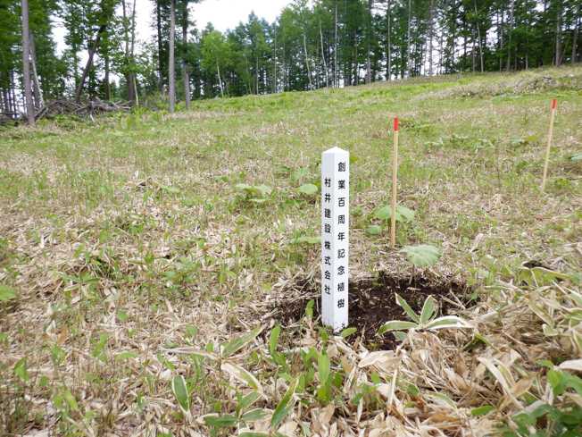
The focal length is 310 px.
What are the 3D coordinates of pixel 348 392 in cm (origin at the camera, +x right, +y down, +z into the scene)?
(30, 91, 162)

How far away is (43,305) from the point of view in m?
2.41

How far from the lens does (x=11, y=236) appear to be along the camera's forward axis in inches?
127

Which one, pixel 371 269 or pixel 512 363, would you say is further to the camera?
pixel 371 269

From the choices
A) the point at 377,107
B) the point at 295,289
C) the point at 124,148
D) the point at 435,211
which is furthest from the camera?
the point at 377,107

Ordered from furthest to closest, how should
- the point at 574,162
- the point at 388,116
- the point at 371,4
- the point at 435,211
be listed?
1. the point at 371,4
2. the point at 388,116
3. the point at 574,162
4. the point at 435,211

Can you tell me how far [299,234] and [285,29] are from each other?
4660cm

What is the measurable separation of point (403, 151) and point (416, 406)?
5.21 meters

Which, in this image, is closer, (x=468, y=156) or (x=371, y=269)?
(x=371, y=269)

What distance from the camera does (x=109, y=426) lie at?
1.50 metres

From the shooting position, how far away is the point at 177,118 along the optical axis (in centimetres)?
1345

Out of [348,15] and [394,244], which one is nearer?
[394,244]

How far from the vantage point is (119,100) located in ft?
62.2

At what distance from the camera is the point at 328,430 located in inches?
56.6

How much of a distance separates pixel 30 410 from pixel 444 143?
684 centimetres

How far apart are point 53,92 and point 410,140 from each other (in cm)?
4047

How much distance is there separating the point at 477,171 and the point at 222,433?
4972 millimetres

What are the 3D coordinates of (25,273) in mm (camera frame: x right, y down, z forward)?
(-2295, 471, 2668)

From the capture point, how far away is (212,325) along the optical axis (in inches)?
87.7

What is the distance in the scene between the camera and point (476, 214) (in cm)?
362

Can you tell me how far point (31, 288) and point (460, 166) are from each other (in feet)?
18.6

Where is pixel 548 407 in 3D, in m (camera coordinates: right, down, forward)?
(0.95, 0.69, 1.13)

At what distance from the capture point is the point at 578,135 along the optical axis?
5.70 meters
